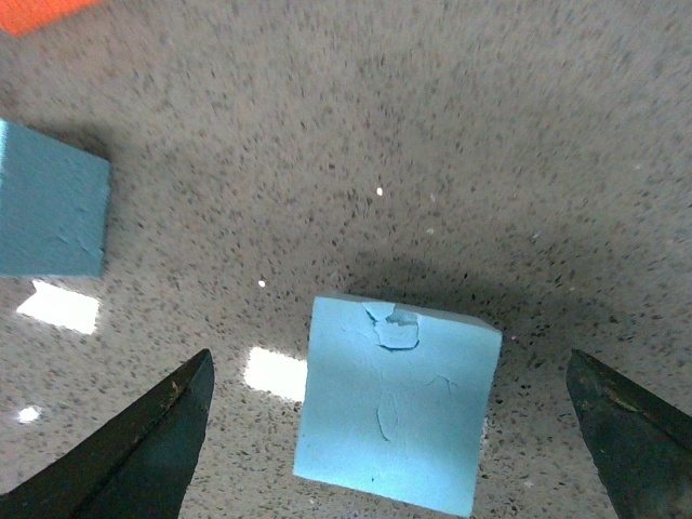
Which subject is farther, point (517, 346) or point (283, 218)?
point (283, 218)

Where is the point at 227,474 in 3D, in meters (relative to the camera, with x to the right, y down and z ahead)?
(-0.057, 0.100, 0.205)

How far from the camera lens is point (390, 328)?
13.4cm

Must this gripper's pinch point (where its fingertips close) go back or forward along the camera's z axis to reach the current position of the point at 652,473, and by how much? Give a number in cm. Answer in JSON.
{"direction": "back", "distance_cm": 2.5}

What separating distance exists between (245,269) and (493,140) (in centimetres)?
12.9

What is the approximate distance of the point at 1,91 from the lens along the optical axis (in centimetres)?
23.7

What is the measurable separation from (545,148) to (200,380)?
0.169 meters

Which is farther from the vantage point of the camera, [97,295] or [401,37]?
[97,295]

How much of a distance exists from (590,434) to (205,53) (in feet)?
0.745

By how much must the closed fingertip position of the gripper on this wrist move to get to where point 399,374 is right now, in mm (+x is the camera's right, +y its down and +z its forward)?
(8, 11, 32)

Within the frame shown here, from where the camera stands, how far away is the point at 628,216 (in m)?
0.179

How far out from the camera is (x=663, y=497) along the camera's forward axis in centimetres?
7.4

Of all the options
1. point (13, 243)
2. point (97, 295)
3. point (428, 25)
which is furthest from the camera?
point (97, 295)

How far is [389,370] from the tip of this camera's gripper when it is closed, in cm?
3.4

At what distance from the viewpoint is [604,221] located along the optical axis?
0.181 meters

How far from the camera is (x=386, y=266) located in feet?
0.642

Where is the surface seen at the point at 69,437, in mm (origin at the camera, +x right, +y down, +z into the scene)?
(-143, 89, 221)

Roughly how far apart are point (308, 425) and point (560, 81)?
176 millimetres

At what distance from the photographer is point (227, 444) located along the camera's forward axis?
8.09 inches

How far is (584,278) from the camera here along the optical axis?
182 millimetres

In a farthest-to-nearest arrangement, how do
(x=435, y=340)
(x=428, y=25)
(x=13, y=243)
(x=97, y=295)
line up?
(x=97, y=295)
(x=428, y=25)
(x=13, y=243)
(x=435, y=340)

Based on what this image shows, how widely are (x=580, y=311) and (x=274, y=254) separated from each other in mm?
138

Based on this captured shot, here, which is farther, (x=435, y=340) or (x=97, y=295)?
(x=97, y=295)

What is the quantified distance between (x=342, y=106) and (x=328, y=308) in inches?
4.33

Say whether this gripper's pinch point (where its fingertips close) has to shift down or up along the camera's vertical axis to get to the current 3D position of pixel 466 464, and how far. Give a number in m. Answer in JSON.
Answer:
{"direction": "down", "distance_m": 0.037}

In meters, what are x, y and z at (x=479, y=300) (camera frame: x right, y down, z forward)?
(0.058, 0.015, 0.188)

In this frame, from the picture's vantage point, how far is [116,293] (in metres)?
0.220
